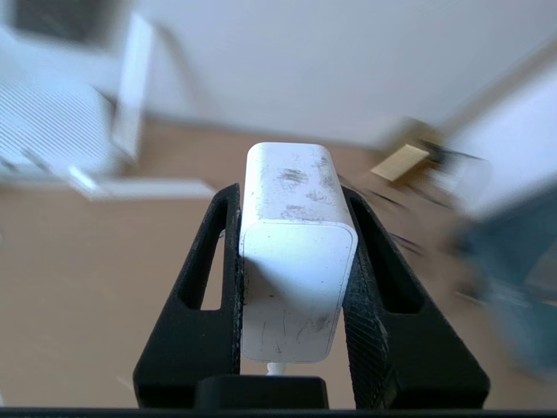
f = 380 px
The spot at pixel (447, 188): less than 44 cm from camera? Write 1 for yes and 0 for no. -> 0
What's the straight distance from the spot at pixel (444, 352) over to the spot at pixel (73, 278) in cm? Leave out the unit. -> 40
In terms of depth, which comes first from the camera: the spot at pixel (458, 305) or the spot at pixel (73, 278)? -> spot at pixel (73, 278)
What depth does the camera see the spot at pixel (444, 352) at in cm? Leave out the unit. -> 7
For this image, determine the depth of the spot at pixel (383, 165). Measure in cm. Leave out the unit. -> 81
